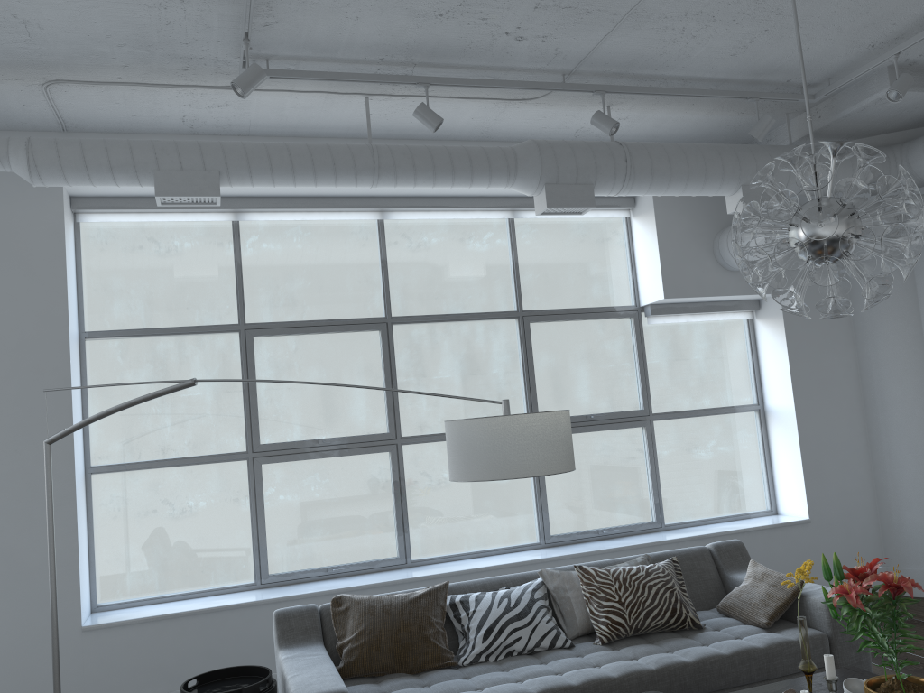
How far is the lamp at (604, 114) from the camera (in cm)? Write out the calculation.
Opposite edges: (601, 92), (611, 139)
Actual size ≈ 25.4 cm
Size in pixels = sqrt((611 - 601)^2 + (139 - 92)^2) = 48 px
Focal length ≈ 800 px
Depth = focal length * actual size / size in pixels = 800 * 25.4 / 48 = 423.3 cm
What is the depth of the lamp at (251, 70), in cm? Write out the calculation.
Opposite edges: (248, 34), (232, 90)
Actual size ≈ 24.6 cm
Size in pixels = sqrt((248 - 232)^2 + (90 - 34)^2) = 58 px
Depth = focal length * actual size / size in pixels = 800 * 24.6 / 58 = 339.3 cm
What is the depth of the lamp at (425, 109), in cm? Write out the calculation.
Opposite edges: (425, 87), (441, 124)
Actual size ≈ 20.2 cm
Size in pixels = sqrt((441 - 425)^2 + (124 - 87)^2) = 40 px
Depth = focal length * actual size / size in pixels = 800 * 20.2 / 40 = 404.0 cm
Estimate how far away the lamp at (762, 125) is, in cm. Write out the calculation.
Opposite edges: (772, 113), (755, 140)
Actual size ≈ 18.0 cm
Size in pixels = sqrt((772 - 755)^2 + (140 - 113)^2) = 32 px
Depth = focal length * actual size / size in pixels = 800 * 18.0 / 32 = 450.0 cm
